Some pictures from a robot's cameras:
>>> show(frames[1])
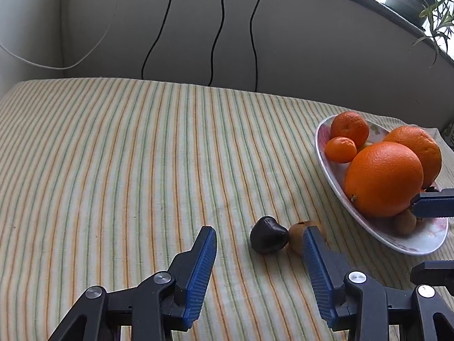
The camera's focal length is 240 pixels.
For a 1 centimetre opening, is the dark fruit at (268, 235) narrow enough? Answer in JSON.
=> {"value": false}
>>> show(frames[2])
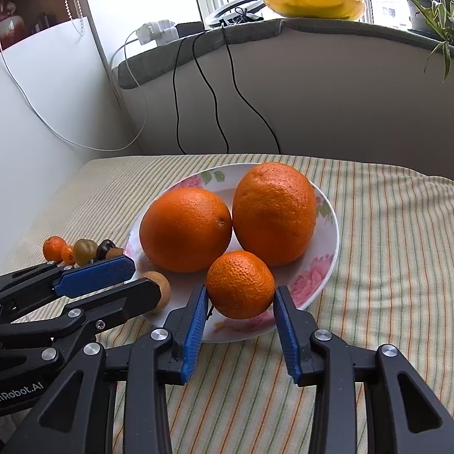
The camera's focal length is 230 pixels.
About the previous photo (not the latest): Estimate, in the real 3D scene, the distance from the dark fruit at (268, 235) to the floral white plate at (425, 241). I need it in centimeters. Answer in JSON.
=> {"value_cm": 15.5}
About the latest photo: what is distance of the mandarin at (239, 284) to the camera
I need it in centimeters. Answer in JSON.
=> {"value_cm": 10.8}
